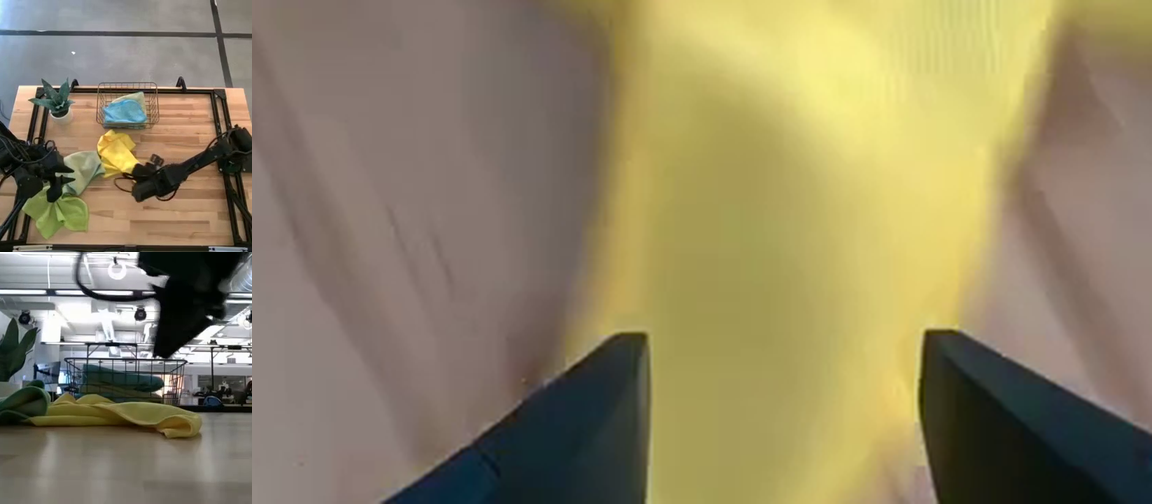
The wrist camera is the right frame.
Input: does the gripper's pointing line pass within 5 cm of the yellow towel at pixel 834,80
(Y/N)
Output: Y
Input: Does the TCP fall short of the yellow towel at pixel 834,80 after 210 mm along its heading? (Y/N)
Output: N
